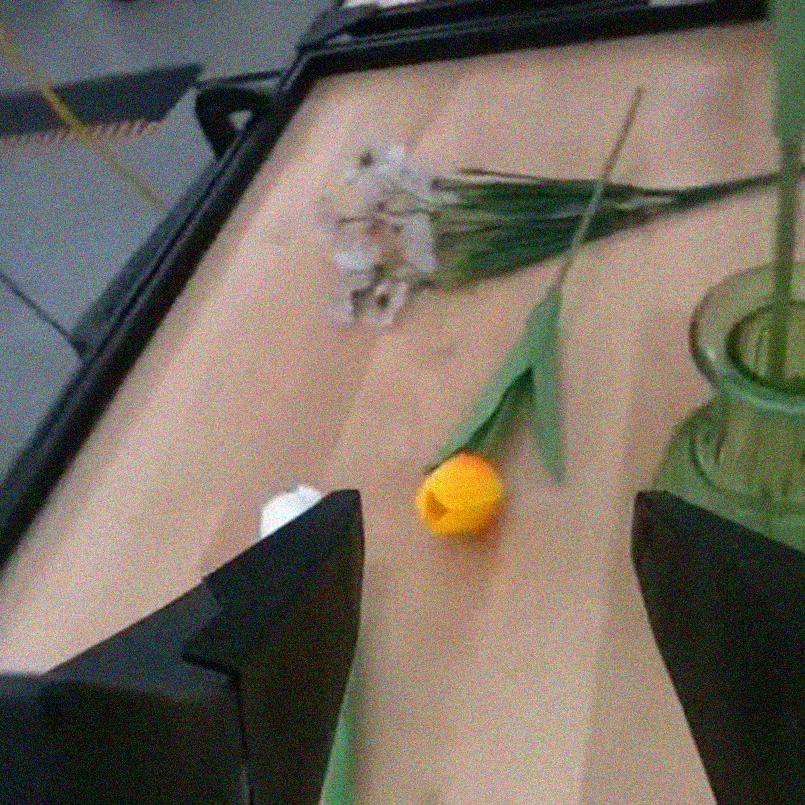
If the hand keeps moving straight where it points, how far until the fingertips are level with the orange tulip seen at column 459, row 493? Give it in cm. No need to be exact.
16
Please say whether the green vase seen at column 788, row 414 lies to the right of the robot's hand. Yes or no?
yes
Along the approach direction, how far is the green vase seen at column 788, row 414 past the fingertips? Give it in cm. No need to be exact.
6
